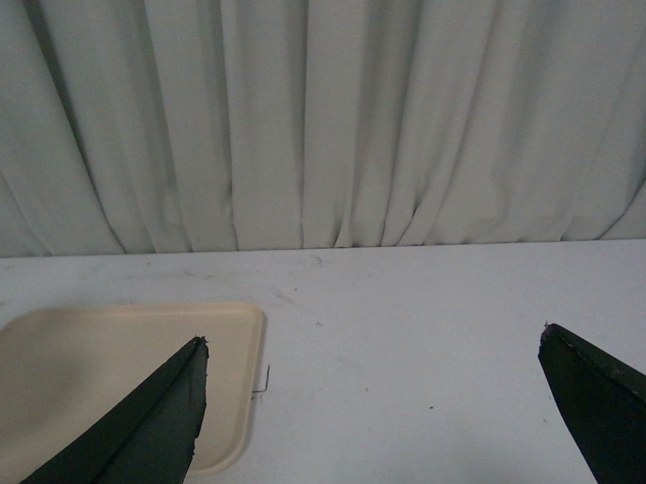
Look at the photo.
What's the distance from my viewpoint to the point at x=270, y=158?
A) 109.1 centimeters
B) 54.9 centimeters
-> B
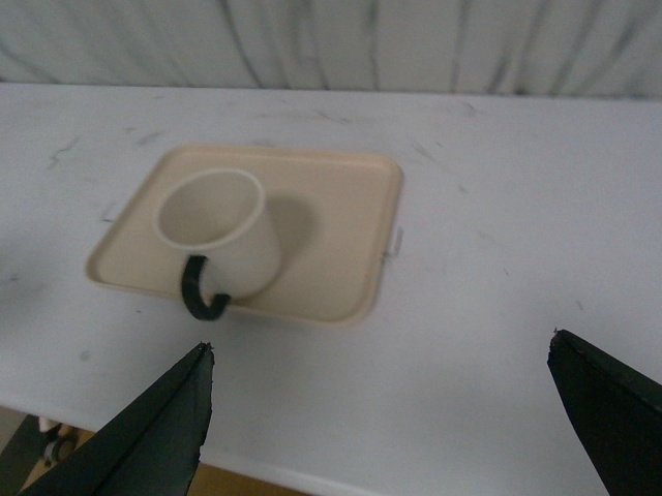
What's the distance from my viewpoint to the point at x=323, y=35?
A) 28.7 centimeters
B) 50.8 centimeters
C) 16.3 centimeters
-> B
